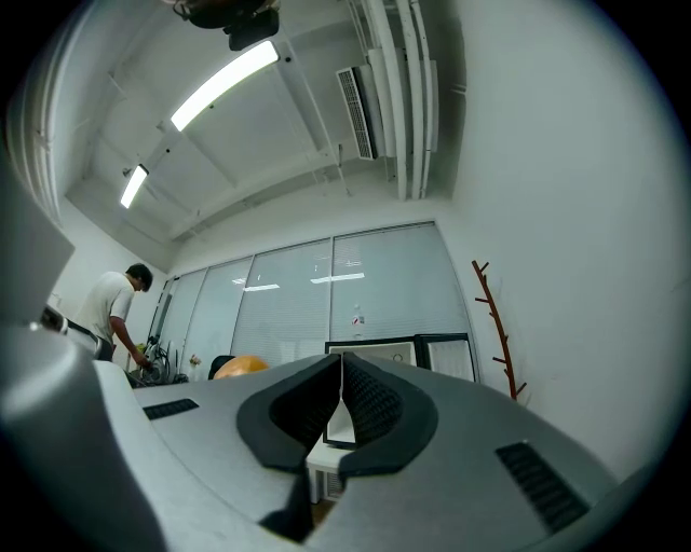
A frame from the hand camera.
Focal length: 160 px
camera proximity point (282, 254) vs point (328, 184) = point (282, 254)
point (251, 264) depth = 184 cm
farther from camera (point (395, 349) vs point (360, 348)) = point (395, 349)
point (282, 254) to point (216, 166) straight line = 178 cm
estimated depth of point (216, 166) = 175 cm
depth of point (243, 188) = 201 cm
point (328, 184)–point (251, 264) distance = 155 cm
